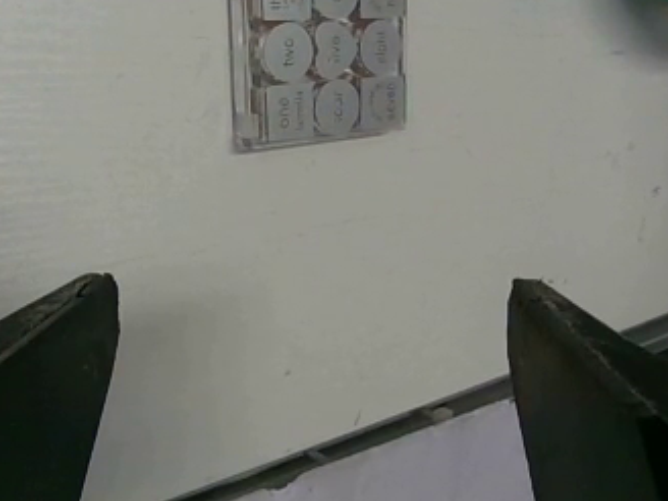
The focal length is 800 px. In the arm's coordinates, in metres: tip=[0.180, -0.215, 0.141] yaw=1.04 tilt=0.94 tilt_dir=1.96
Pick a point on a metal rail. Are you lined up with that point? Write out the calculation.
Metal rail: at (467, 404)
Going straight down, the gripper lands at: (59, 200)
Offset right in the image: about 0.185 m
Offset up in the image: about -0.120 m
Image right, in the arm's axes = (cos(yaw), sin(yaw)) = (cos(1.04), sin(1.04)) = (0.506, 0.862)
Image up, in the arm's axes = (-sin(yaw), cos(yaw)) = (-0.862, 0.506)
Move = offset right * image right + offset up * image up = 0.185 * (0.506, 0.862) + (-0.120) * (-0.862, 0.506) = (0.197, 0.099) m
Target = tip + move = (0.180, -0.215) + (0.197, 0.099) = (0.377, -0.116) m
Distance to move = sqrt(0.197^2 + 0.099^2) = 0.220 m
Lined up (within 0.02 m)? 0.220 >= 0.02, so no
